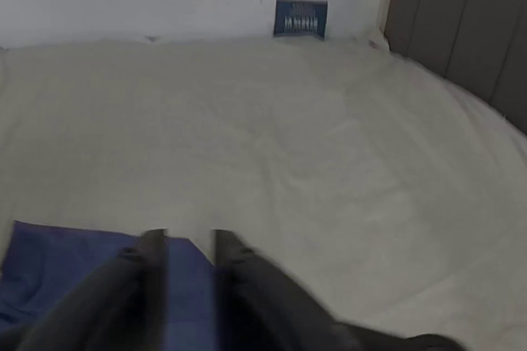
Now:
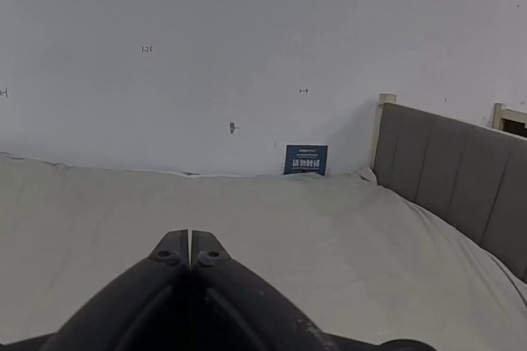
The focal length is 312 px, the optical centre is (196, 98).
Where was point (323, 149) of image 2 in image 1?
[322, 7]
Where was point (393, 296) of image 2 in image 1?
[450, 219]
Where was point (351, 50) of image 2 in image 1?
out of view
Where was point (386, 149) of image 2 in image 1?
[403, 10]
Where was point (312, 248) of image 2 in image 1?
[326, 134]
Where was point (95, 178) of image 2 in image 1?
[33, 57]
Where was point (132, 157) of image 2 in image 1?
[82, 27]
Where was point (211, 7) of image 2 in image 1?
out of view
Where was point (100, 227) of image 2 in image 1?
[22, 121]
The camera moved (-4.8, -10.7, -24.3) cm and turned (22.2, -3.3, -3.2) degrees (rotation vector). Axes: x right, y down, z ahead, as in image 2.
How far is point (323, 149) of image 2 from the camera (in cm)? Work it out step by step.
Match in image 1: (322, 7)
Lens distortion: too large to triangulate
Depth by eye ≈ 118.3 cm
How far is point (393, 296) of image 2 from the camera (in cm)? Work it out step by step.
Match in image 1: (450, 219)
Lens distortion: too large to triangulate
Depth by eye ≈ 43.0 cm
